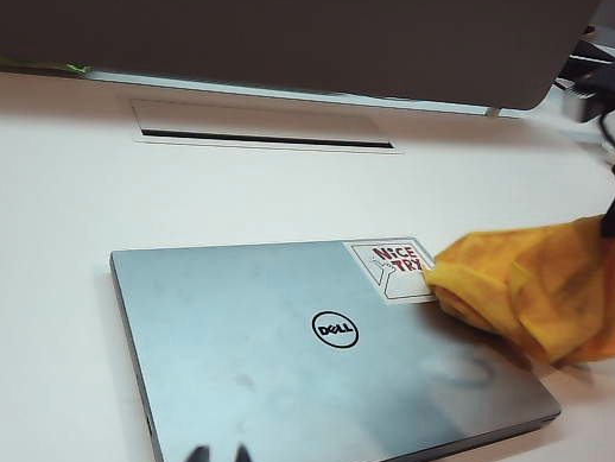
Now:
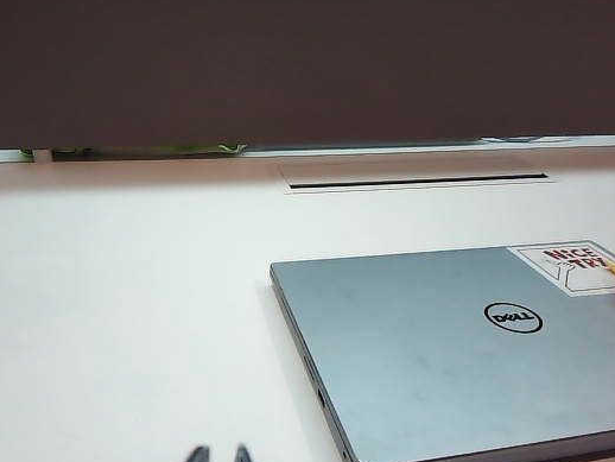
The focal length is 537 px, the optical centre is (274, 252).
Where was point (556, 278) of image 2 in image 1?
[378, 282]
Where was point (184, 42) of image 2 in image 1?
out of view
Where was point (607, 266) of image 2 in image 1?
[421, 270]
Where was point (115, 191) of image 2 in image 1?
out of view
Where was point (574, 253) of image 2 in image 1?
[397, 252]
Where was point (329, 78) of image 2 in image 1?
[195, 8]
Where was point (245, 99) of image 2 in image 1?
[96, 15]
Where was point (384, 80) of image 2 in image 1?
[254, 20]
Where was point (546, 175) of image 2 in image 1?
[392, 145]
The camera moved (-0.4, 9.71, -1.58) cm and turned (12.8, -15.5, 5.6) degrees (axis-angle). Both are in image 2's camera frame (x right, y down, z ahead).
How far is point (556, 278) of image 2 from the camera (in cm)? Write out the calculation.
Match in image 1: (378, 282)
Lens distortion: small
Without the rotation = (378, 282) rotated by (-12.8, 15.5, -5.6) degrees = (559, 396)
Parallax in y = 396 - 278 = 118 px
Pixels from centre = 396 - 252 = 144 px
Depth = (focal length * move down - pixels from centre * move ahead) / parallax = (537 * 9.71 - 144 * (-1.58)) / 118 = (5214.27 - (-227.52)) / 118 = 5441.79 / 118 = 46.1 cm
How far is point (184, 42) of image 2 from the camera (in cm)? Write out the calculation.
Match in image 1: out of view, so can't triangulate
Depth by eye ~ 69.8 cm
